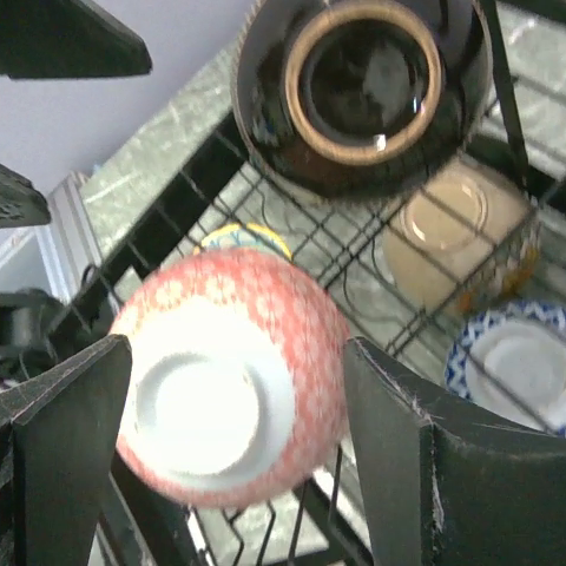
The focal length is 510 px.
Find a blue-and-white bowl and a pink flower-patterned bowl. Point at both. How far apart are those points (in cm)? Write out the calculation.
Blue-and-white bowl: at (539, 347), depth ≈ 30.7 cm
Pink flower-patterned bowl: at (234, 327), depth ≈ 18.9 cm
Difference across the image ≈ 18.1 cm
Depth difference = 30.7 - 18.9 = 11.8 cm
Total distance = √(difference across the image² + depth difference²) = √(18.1² + 11.8²) = 21.6 cm
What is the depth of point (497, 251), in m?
0.338
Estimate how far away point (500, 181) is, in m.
0.355
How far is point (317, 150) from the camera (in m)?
0.196
